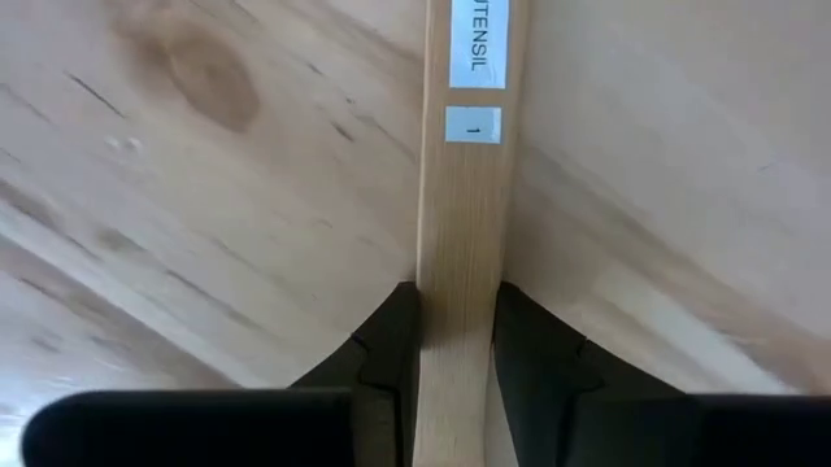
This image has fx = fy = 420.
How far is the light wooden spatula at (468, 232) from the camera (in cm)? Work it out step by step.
True size: about 1.6 cm
Edge pixels: (418, 231), (503, 234)
Apparent size = sqrt((503 - 418)^2 + (234 - 231)^2) = 85 px
Distance = focal length * true size / apparent size = 420 * 1.6 / 85 = 7.9 cm
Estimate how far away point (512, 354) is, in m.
0.086
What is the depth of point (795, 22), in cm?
8.2
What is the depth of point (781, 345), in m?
0.100
